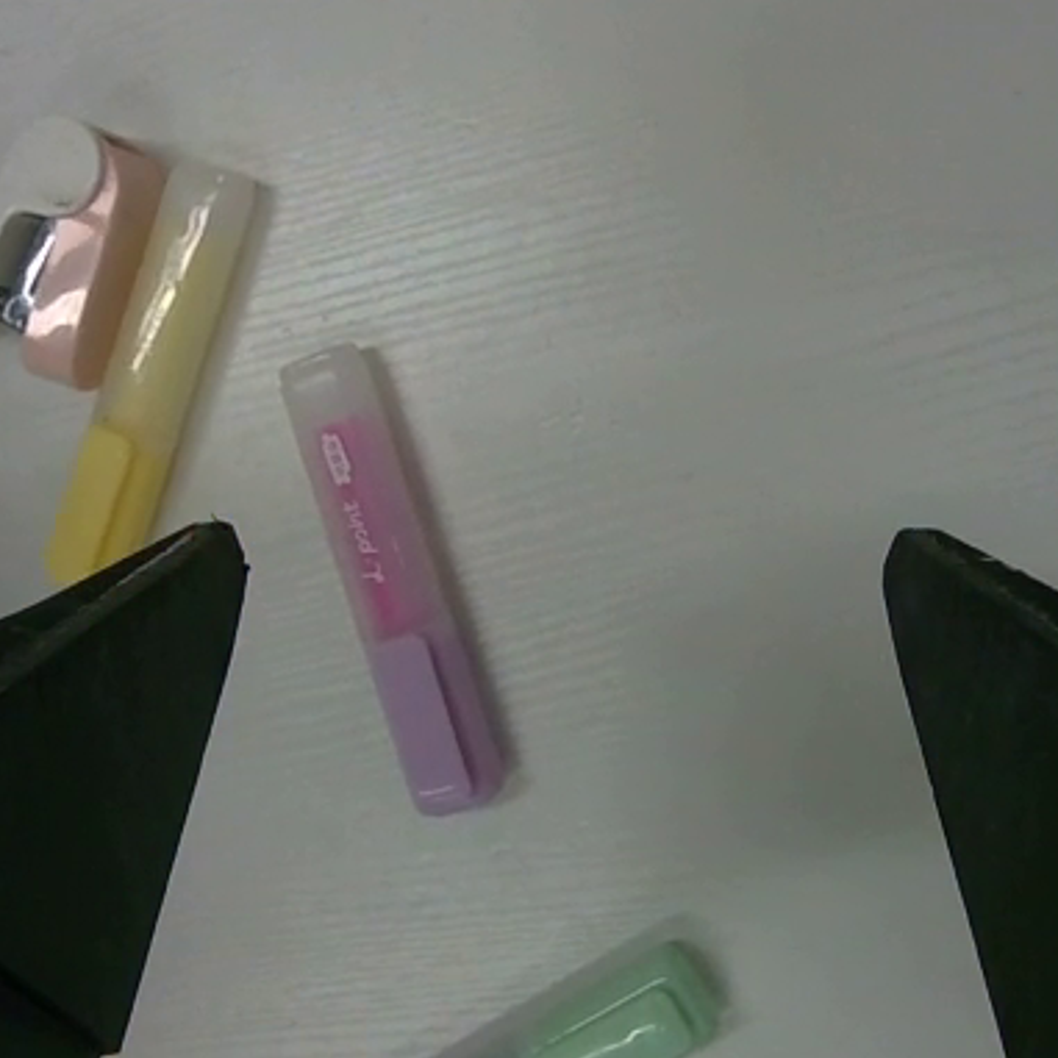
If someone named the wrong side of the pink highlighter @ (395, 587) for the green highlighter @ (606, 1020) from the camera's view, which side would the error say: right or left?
Left
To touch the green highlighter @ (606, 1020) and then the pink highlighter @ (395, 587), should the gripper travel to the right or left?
Left
